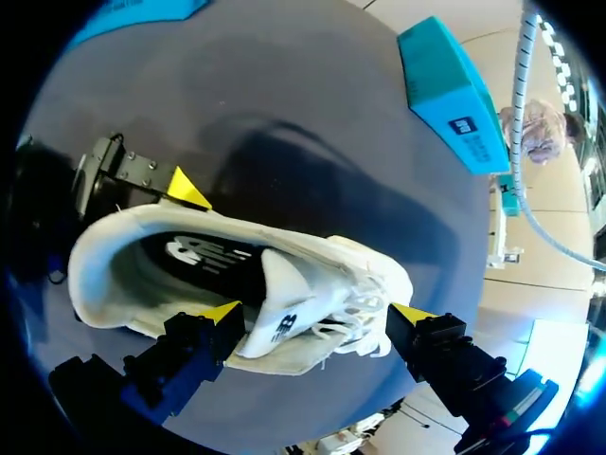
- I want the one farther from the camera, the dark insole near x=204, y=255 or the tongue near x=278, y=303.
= dark insole
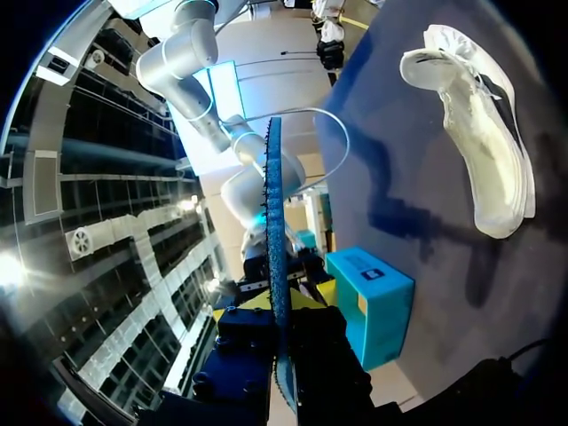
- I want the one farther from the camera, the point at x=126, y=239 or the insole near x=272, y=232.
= point at x=126, y=239
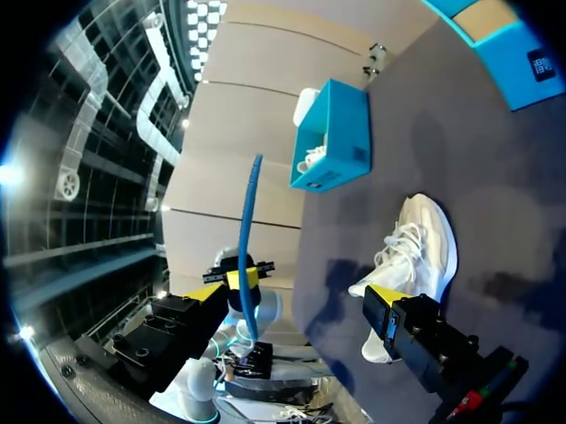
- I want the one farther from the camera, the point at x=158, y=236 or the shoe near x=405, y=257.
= point at x=158, y=236
